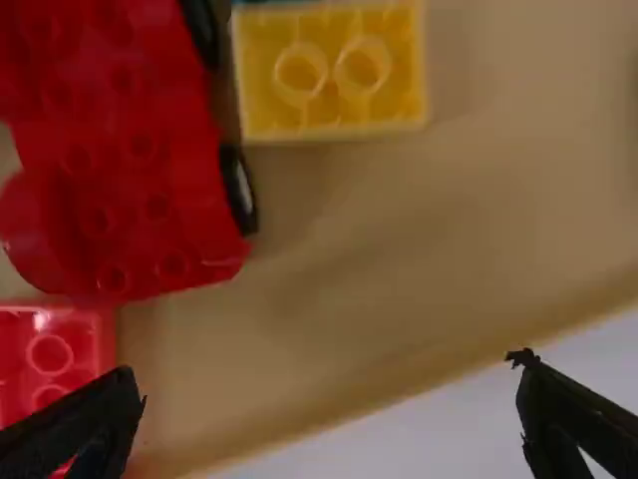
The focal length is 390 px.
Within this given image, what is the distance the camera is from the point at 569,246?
0.130 meters

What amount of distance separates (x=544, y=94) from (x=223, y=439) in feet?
0.514

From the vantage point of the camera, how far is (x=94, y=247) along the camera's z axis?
10.0cm

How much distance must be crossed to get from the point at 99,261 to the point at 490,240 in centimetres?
11.8

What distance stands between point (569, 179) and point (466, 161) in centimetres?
3.6

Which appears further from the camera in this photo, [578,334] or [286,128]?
[578,334]

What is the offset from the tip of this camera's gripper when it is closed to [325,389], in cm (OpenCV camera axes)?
(-0.1, 1.6, 3.8)

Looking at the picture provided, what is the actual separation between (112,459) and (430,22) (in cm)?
14.4

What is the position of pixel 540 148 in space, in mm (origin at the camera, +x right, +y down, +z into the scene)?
(70, -31, 126)

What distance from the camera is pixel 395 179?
126 mm

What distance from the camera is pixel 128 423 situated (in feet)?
0.293

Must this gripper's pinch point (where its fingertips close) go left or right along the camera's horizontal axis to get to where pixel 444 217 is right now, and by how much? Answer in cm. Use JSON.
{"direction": "right", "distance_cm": 3.8}

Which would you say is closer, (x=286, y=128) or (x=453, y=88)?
(x=286, y=128)

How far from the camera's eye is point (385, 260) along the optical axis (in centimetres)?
12.9

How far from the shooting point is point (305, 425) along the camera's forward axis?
0.436ft

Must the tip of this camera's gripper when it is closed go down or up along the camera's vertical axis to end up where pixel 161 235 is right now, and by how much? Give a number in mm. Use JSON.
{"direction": "up", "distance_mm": 37}

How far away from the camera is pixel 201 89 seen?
0.325 feet

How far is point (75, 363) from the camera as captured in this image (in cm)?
11.5

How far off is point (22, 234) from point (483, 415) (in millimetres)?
153

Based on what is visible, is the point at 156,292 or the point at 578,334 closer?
the point at 156,292

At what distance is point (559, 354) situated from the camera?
13.8 centimetres

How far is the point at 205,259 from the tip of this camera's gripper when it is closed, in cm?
4.6

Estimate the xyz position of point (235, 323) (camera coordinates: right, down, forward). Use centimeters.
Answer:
(-3.0, 2.7, 12.9)

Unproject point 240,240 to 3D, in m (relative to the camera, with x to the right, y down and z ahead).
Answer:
(-0.023, -0.001, 0.103)

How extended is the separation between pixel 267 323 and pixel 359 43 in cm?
8.8
